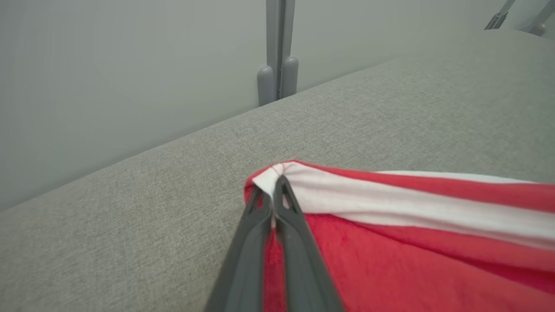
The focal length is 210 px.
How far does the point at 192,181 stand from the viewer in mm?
152

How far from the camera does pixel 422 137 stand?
18.2cm

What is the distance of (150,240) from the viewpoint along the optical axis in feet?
0.406

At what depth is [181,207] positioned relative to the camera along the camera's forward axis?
0.453 feet

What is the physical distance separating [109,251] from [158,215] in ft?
0.105

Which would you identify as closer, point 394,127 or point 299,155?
point 299,155

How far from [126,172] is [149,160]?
1.8cm

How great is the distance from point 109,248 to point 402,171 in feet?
0.652

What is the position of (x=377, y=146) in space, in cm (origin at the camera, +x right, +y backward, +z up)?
(8.2, -17.4, 1.6)

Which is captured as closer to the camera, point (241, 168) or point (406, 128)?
point (241, 168)

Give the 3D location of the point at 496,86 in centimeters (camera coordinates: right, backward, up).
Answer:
(27.3, -25.1, 9.9)

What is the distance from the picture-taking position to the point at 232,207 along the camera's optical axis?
0.452ft

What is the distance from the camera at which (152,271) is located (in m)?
0.113

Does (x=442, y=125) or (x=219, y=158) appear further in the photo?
(x=442, y=125)

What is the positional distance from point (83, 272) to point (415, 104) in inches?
11.74

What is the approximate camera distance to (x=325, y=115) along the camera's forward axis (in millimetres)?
203

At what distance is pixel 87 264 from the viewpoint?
0.375 ft
